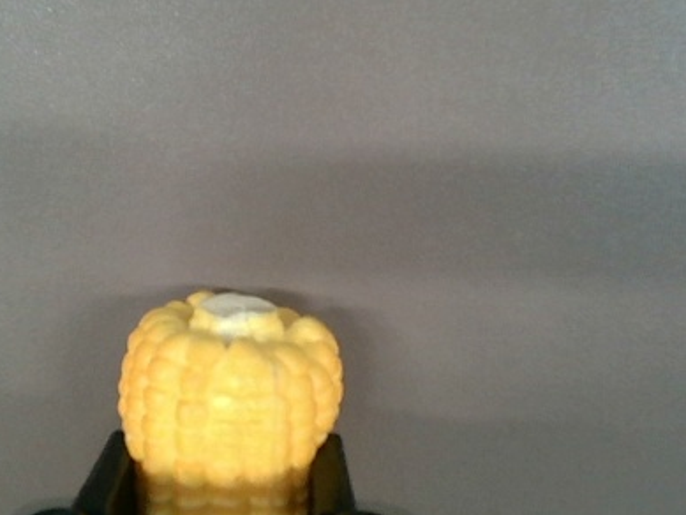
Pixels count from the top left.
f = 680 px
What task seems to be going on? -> Gripping a piece of corn
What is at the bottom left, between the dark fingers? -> It is a yellow piece of corn on the cob, possibly a toy.
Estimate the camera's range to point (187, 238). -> 166 mm
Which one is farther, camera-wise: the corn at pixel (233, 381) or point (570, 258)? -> point (570, 258)
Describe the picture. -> A yellow piece of corn, possibly a toy, sits between dark gripper fingers in front of a plain grey surface.
